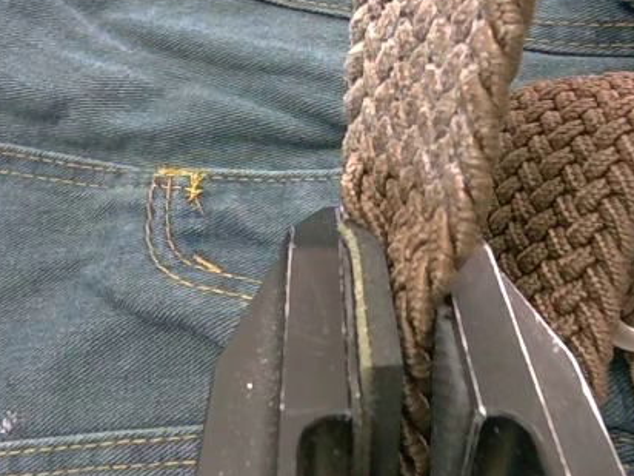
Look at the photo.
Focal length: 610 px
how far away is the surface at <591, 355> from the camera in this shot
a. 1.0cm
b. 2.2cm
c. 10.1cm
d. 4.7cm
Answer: c.
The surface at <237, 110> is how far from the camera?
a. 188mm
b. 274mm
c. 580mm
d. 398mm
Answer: a.
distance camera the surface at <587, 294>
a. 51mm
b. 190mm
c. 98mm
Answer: c.
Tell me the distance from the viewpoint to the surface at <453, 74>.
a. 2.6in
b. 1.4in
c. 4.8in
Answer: a.
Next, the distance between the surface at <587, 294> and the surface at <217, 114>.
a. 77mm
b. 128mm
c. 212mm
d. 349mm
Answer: b.
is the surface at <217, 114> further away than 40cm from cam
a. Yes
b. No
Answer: b.
